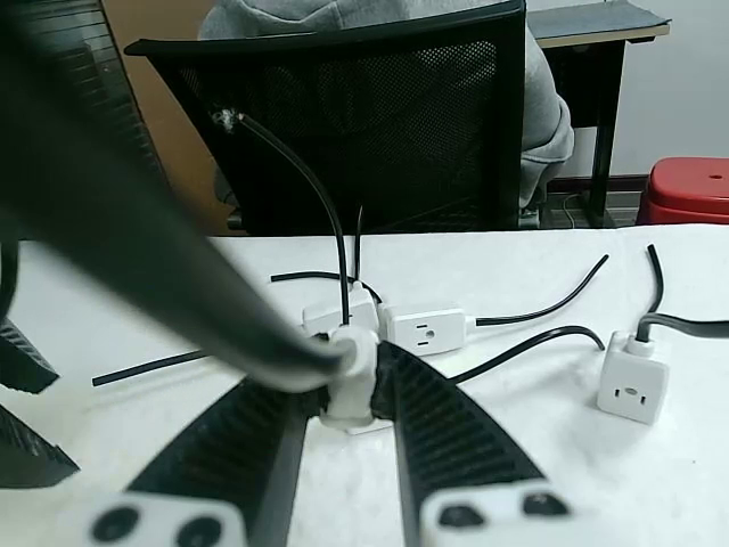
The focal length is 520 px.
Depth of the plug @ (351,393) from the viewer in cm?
It's 12.2 cm away.
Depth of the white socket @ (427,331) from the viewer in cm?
It's 32.3 cm away.
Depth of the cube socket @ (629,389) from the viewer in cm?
It's 25.9 cm away.
